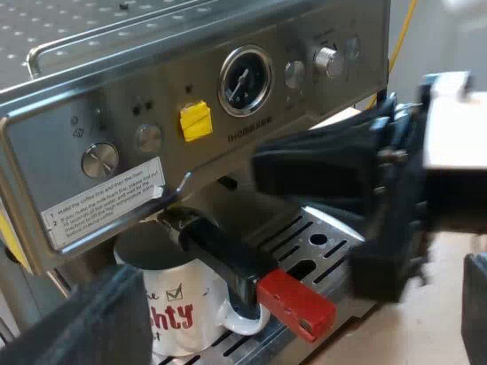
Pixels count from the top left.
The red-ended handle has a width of 2 centimetres.
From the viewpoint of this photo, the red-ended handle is 29 centimetres away.
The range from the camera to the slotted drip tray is 55 centimetres.
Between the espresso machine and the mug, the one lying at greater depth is the mug.
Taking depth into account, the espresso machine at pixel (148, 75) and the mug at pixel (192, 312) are 20 centimetres apart.
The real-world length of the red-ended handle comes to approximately 5 centimetres.
